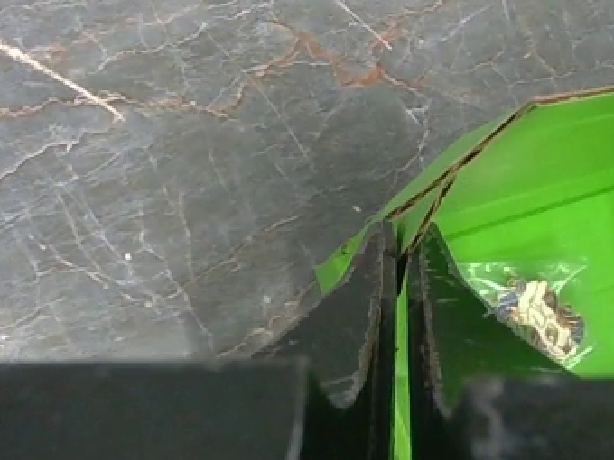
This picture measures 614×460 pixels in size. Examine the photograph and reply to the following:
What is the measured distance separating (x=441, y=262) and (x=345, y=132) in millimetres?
115

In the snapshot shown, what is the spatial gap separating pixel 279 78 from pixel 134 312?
8.3 centimetres

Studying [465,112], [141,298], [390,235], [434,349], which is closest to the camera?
[434,349]

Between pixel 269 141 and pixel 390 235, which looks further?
pixel 269 141

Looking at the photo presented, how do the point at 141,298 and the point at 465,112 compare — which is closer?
the point at 141,298

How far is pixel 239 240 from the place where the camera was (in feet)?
0.715

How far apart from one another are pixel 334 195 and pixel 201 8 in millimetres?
73

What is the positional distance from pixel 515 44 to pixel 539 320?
9.9 centimetres

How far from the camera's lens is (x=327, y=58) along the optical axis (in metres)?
0.231

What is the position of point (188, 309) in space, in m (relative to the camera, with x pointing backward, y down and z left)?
(-0.213, 0.022, 0.033)

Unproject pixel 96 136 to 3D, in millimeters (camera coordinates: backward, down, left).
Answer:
(-215, -28, 61)

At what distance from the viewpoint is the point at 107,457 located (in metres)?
0.034

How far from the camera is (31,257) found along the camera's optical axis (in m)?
0.208

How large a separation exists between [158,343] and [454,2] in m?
0.149

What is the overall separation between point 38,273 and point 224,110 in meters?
0.069

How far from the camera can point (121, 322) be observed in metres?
0.210

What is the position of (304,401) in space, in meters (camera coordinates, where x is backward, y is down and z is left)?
(-0.037, 0.009, 0.000)

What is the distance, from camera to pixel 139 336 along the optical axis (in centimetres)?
21.0

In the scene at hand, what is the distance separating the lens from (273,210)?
22.1 centimetres

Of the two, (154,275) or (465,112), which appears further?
(465,112)

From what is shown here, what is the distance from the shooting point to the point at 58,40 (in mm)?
217

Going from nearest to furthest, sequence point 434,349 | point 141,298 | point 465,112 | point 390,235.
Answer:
point 434,349 < point 390,235 < point 141,298 < point 465,112

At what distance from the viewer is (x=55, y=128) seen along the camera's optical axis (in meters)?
0.214
